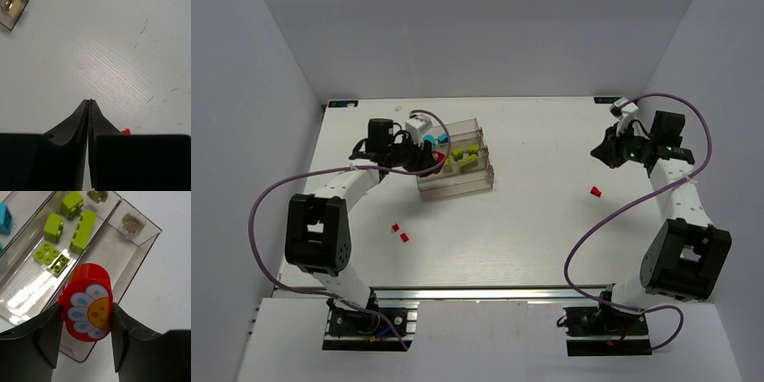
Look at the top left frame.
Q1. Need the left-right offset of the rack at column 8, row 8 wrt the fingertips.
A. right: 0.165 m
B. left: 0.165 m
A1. B.

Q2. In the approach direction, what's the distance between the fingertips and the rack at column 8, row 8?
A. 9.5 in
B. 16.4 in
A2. A.

